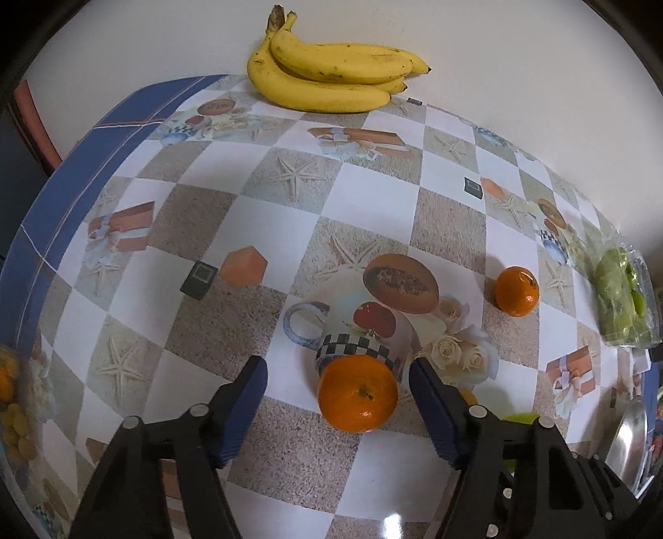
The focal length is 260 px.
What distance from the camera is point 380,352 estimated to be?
5.71 inches

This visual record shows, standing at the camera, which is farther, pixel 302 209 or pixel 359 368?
pixel 302 209

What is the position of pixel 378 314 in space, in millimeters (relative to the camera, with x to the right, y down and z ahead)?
(26, 14, 153)

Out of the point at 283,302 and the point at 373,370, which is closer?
the point at 373,370

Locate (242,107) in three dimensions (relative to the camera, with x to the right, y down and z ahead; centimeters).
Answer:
(-10.8, -21.3, 22.3)

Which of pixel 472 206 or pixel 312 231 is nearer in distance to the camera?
pixel 312 231

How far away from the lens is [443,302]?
160 mm

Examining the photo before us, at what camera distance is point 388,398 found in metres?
0.108

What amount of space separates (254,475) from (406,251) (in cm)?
17.3

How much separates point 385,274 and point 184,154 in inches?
8.65

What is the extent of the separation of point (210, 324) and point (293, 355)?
55mm

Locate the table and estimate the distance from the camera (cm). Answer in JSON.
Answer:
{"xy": [265, 215], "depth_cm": 17.0}

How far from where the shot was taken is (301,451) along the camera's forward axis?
0.121 m

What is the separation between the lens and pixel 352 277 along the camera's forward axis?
16.0 cm

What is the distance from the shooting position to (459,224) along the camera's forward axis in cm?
18.4

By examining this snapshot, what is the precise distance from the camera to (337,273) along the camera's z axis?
0.524 feet

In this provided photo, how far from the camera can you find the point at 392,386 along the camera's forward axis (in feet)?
0.369

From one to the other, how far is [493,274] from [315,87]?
24.8 centimetres
